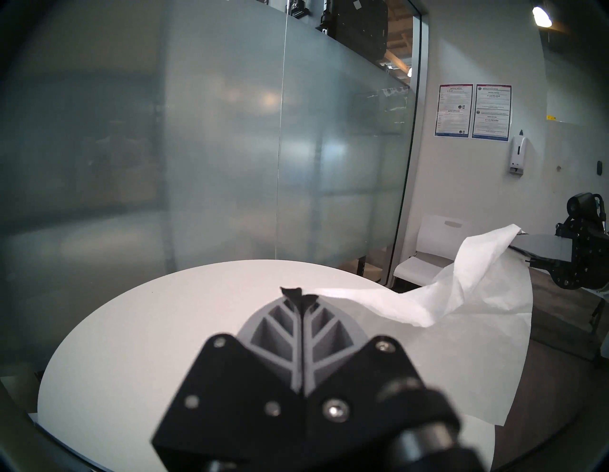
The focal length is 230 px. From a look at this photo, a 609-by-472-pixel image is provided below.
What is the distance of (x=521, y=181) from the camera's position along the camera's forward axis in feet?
4.813

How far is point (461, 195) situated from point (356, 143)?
112.1cm

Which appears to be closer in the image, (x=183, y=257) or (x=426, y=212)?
(x=183, y=257)

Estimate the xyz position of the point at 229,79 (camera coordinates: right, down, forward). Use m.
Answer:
(-0.268, -0.572, 0.769)

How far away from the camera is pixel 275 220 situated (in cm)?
108.3

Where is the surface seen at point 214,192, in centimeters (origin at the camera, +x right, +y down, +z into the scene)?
(-34.0, -16.9, 86.7)

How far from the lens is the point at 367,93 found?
1.318 metres

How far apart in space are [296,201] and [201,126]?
537mm

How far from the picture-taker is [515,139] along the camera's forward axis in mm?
1377

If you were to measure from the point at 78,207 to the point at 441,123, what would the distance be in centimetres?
239.1

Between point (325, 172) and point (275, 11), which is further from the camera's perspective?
point (325, 172)

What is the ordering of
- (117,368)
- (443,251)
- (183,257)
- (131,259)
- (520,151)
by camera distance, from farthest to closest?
(443,251) > (520,151) > (183,257) > (131,259) > (117,368)

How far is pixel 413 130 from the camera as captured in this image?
6.278ft

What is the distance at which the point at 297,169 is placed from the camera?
1.087m

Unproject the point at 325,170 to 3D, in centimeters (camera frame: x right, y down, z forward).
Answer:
(11.8, -35.2, 122.4)

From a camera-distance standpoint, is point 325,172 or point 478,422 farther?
point 325,172

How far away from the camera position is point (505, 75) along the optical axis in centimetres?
134.3

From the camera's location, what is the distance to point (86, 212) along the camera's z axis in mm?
615

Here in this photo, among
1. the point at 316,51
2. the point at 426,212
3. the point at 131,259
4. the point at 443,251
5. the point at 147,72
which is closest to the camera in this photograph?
the point at 147,72

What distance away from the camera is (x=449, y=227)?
5.885 ft

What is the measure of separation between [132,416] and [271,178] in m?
0.909

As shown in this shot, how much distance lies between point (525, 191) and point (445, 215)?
0.660 meters

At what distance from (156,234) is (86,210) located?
0.238 meters
